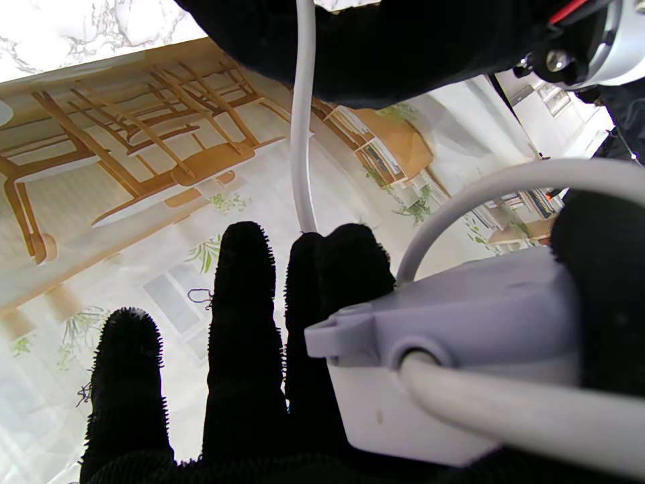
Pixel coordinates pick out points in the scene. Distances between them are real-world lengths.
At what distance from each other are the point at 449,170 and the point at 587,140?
2.33 m

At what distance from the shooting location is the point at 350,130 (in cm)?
93.2

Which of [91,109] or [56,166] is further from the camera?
[91,109]

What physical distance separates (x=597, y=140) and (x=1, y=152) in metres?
3.43

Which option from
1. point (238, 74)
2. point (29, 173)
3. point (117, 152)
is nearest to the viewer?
point (29, 173)

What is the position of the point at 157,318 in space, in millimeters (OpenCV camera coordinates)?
(-246, 114, 552)

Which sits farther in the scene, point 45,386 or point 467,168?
point 467,168

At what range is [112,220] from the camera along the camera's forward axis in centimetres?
59.3

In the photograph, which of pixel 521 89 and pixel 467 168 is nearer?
pixel 467 168

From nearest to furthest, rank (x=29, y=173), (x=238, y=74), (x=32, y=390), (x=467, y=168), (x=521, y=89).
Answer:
(x=32, y=390) → (x=29, y=173) → (x=238, y=74) → (x=467, y=168) → (x=521, y=89)

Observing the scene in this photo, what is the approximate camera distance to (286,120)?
34.15 inches

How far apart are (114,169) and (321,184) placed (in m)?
0.39

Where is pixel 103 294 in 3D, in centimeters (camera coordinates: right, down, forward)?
(-31.8, 7.7, 53.9)

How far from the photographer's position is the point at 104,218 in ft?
1.93

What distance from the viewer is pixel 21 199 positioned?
558 mm

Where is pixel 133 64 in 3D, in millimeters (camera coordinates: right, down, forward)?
(-413, -387, 810)

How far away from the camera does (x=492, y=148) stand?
1.20m

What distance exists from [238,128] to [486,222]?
0.73 m

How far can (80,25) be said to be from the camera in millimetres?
368

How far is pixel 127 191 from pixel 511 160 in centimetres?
114.5

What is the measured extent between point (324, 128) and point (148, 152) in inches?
16.07

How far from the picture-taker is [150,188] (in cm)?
64.4

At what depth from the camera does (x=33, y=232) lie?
1.777 ft
